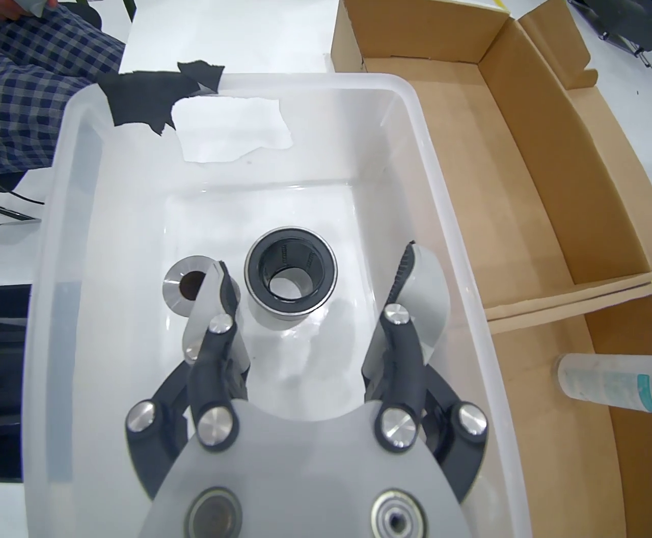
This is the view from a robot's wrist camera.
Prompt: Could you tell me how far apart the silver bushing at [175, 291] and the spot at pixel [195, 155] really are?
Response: 10.1 centimetres.

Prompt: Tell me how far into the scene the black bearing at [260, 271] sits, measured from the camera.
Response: 13.9 centimetres.

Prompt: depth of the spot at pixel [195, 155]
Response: 17.6 centimetres.

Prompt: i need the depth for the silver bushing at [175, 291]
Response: 14.4 centimetres.

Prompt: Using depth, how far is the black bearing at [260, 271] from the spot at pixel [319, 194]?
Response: 11.7 centimetres.

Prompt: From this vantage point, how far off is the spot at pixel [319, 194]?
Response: 22.8 centimetres.

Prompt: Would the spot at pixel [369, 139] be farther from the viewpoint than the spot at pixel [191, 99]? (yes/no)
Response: Yes.

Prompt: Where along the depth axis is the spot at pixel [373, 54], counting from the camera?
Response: 28.2 centimetres.

